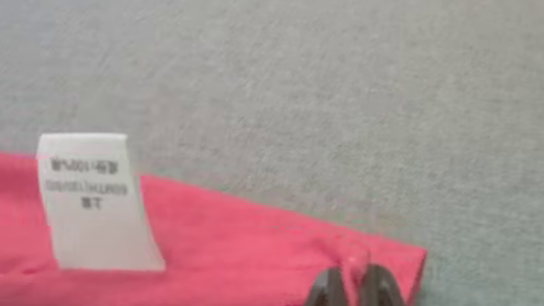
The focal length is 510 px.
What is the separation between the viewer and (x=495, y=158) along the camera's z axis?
0.614ft

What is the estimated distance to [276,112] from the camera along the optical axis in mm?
213

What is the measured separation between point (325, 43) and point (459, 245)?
11.9 centimetres

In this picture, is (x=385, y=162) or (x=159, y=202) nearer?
(x=159, y=202)

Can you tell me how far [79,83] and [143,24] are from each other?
4.8cm

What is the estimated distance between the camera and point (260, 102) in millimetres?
218

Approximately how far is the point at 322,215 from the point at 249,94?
0.070 meters

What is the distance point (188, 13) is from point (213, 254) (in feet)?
0.540

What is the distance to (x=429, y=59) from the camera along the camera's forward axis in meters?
0.231

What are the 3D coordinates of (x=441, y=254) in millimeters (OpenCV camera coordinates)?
(56, 33, 162)

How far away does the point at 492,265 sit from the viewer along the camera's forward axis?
0.157 m

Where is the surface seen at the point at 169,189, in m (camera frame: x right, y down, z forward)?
(-0.032, 0.012, 0.168)

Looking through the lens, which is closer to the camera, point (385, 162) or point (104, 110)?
point (385, 162)

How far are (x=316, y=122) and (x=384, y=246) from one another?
68mm

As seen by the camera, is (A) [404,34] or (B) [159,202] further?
(A) [404,34]

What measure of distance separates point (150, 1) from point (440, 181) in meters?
0.179

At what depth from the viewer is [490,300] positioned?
149mm

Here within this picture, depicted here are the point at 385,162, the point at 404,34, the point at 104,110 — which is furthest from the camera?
the point at 404,34

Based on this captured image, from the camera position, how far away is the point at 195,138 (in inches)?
8.16

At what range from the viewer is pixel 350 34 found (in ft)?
0.814

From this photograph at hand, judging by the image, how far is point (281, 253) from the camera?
0.139 m

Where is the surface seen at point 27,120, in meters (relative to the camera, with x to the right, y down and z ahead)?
(-0.096, -0.012, 0.225)

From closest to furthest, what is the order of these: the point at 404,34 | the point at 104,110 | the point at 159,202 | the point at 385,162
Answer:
the point at 159,202 < the point at 385,162 < the point at 104,110 < the point at 404,34
